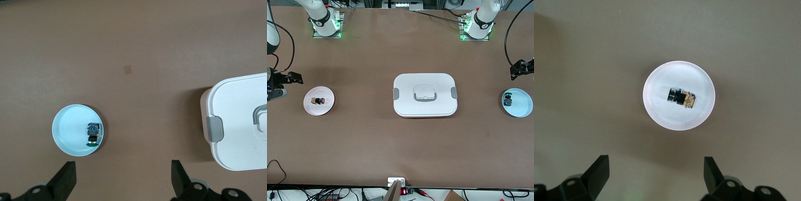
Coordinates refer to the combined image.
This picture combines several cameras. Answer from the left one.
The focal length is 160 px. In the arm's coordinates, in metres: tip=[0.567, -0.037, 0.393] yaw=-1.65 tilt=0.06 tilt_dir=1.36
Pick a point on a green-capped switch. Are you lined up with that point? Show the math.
Green-capped switch: at (93, 133)
Spot straight below the gripper: (139, 110)
Gap right in the image: about -0.155 m
Gap up in the image: about -0.069 m
Image right, in the arm's axes = (cos(yaw), sin(yaw)) = (cos(-1.65), sin(-1.65)) = (-0.079, -0.997)
Image up, in the arm's axes = (-sin(yaw), cos(yaw)) = (0.997, -0.079)
Move = gap right * image right + gap up * image up = -0.155 * (-0.079, -0.997) + (-0.069) * (0.997, -0.079) = (-0.057, 0.160) m
New position = tip + move = (0.567, -0.037) + (-0.057, 0.160) = (0.510, 0.123) m
Length of the move = sqrt((-0.057)^2 + 0.160^2) = 0.170 m
Lined up (within 0.02 m)? 0.170 >= 0.02, so no
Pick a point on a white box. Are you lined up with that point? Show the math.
White box: at (237, 121)
Spot straight below the gripper: (139, 110)
Gap right in the image: about 0.247 m
Gap up in the image: about -0.008 m
Image right, in the arm's axes = (cos(yaw), sin(yaw)) = (cos(-1.65), sin(-1.65)) = (-0.079, -0.997)
Image up, in the arm's axes = (-sin(yaw), cos(yaw)) = (0.997, -0.079)
Move = gap right * image right + gap up * image up = 0.247 * (-0.079, -0.997) + (-0.008) * (0.997, -0.079) = (-0.027, -0.246) m
New position = tip + move = (0.567, -0.037) + (-0.027, -0.246) = (0.540, -0.283) m
Length of the move = sqrt((-0.027)^2 + (-0.246)^2) = 0.247 m
Lined up (within 0.02 m)? 0.247 >= 0.02, so no
